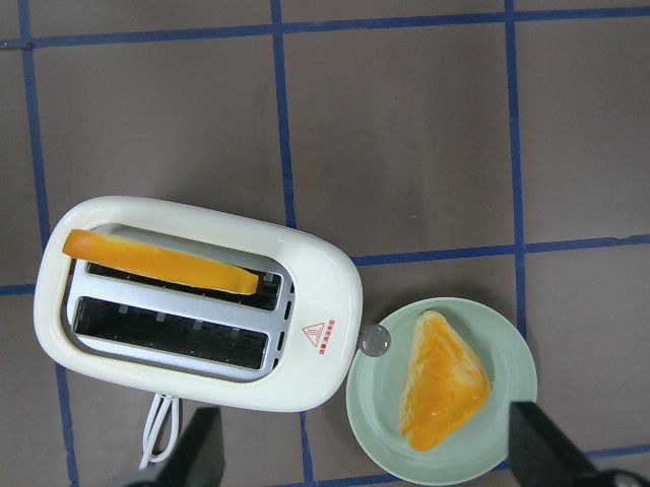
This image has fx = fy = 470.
Operator: Does the toaster @ [271, 349] lie closer than 9 centimeters to the tips of the claw? Reply YES or NO.
Robot: NO
